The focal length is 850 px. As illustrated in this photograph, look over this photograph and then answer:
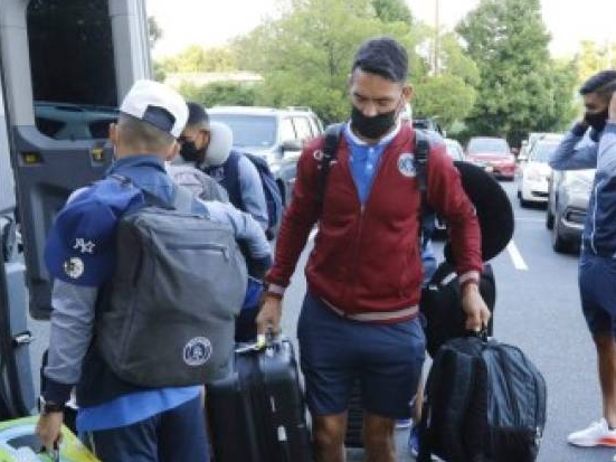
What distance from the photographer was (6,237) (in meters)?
3.02

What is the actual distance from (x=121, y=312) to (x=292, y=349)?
42.4 inches

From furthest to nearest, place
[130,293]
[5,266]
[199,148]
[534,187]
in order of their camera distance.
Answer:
[534,187]
[199,148]
[5,266]
[130,293]

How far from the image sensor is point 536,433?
2766mm

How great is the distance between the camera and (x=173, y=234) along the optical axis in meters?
2.14

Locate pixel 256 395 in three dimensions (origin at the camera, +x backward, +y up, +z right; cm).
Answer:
(-290, -57, -18)

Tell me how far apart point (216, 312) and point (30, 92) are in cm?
209

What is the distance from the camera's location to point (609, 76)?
4269 millimetres

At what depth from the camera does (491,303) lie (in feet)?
11.3

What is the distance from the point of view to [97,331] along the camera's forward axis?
2262 mm

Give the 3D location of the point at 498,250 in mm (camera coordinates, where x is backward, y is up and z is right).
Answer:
(-3357, -76, 762)

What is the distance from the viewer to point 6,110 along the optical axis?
3777 millimetres

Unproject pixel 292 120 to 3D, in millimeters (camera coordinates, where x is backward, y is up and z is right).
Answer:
(-11945, 1547, -214)

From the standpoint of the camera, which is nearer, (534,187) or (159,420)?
(159,420)

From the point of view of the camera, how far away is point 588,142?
15.6 ft

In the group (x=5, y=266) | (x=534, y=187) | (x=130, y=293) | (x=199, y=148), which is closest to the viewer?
(x=130, y=293)

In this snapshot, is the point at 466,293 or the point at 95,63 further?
the point at 95,63

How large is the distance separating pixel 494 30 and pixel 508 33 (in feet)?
2.69

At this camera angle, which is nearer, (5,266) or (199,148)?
(5,266)

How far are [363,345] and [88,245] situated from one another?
1.16m

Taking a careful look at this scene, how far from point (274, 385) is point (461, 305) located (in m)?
0.77

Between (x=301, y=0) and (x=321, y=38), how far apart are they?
1521 mm

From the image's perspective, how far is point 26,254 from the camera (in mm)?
3746
